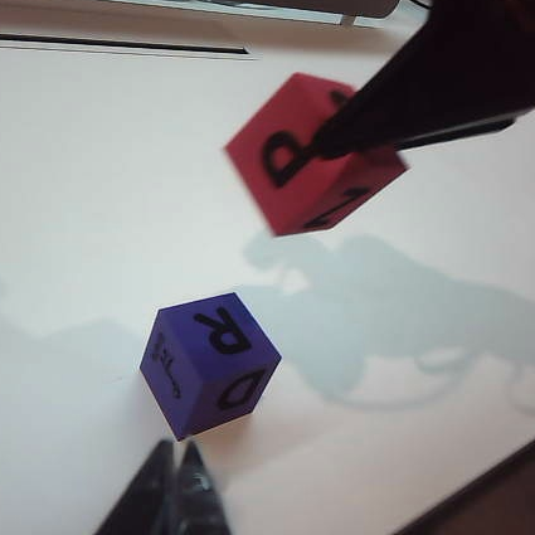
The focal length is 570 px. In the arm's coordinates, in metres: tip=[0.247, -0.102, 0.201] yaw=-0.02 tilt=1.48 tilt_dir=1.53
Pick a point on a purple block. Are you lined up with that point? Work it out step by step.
Purple block: pixel (208, 365)
Spot straight below the gripper: below the picture
Error right in the picture ~ 0.027 m
Error up in the picture ~ 0.144 m
Picture right, in the arm's axes = (cos(yaw), sin(yaw)) = (cos(-0.02), sin(-0.02)) = (1.000, -0.020)
Picture up, in the arm's axes = (-sin(yaw), cos(yaw)) = (0.020, 1.000)
Move = error right * picture right + error up * picture up = 0.027 * (1.000, -0.020) + 0.144 * (0.020, 1.000) = (0.030, 0.143) m
Target = tip + move = (0.247, -0.102) + (0.030, 0.143) = (0.277, 0.041) m
Distance to move = sqrt(0.030**2 + 0.143**2) = 0.146 m
Lined up (within 0.02 m)? 0.146 >= 0.02, so no
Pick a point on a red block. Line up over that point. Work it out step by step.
Red block: pixel (305, 164)
Spot straight below the gripper: below the picture
Error right in the picture ~ 0.045 m
Error up in the picture ~ 0.168 m
Picture right, in the arm's axes = (cos(yaw), sin(yaw)) = (cos(-0.02), sin(-0.02)) = (1.000, -0.020)
Picture up, in the arm's axes = (-sin(yaw), cos(yaw)) = (0.020, 1.000)
Move = error right * picture right + error up * picture up = 0.045 * (1.000, -0.020) + 0.168 * (0.020, 1.000) = (0.048, 0.167) m
Target = tip + move = (0.247, -0.102) + (0.048, 0.167) = (0.295, 0.065) m
Distance to move = sqrt(0.048**2 + 0.167**2) = 0.174 m
Lined up before moving (within 0.02 m)? 0.174 >= 0.02, so no
